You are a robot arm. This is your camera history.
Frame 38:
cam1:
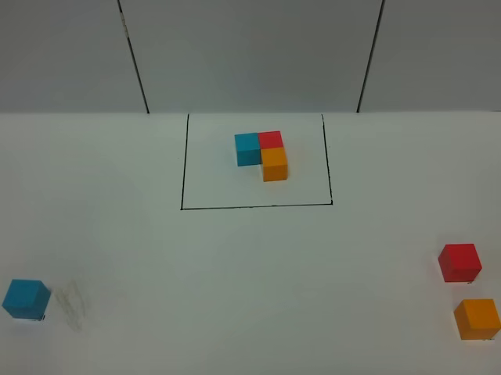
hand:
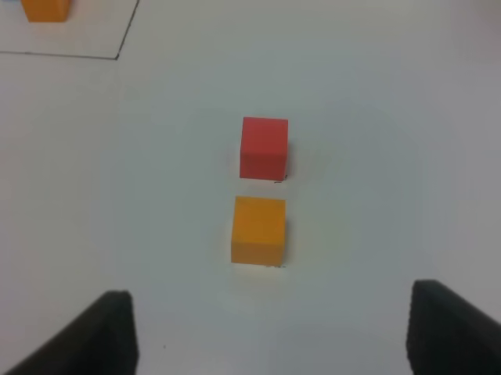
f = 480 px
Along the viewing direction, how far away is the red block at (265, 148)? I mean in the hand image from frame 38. Depth: 41.0 centimetres.
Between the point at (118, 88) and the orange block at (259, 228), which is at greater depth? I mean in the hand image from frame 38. The point at (118, 88), I'd say.
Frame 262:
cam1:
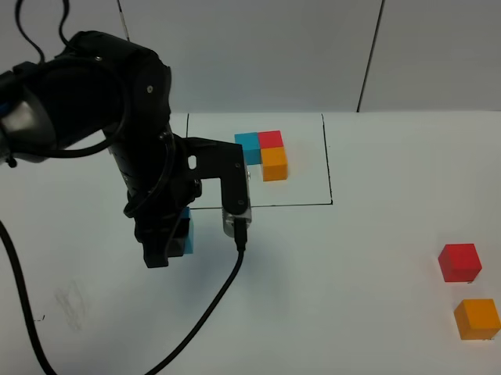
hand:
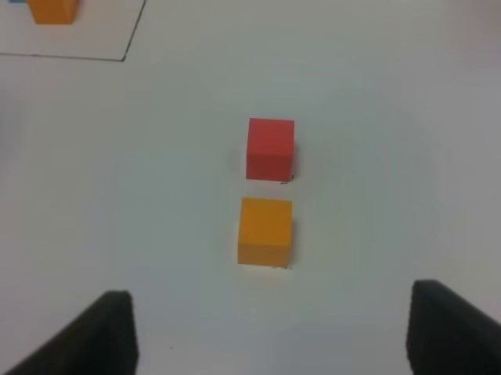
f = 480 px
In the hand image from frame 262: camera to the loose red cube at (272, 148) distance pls Roughly 41.1 centimetres from the viewpoint.
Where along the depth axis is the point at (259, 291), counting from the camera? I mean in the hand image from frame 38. I'd estimate 38.1 centimetres.
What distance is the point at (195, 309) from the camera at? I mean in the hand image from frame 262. Roughly 37.1 centimetres.
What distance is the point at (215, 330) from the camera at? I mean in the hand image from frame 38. That's 36.2 centimetres.
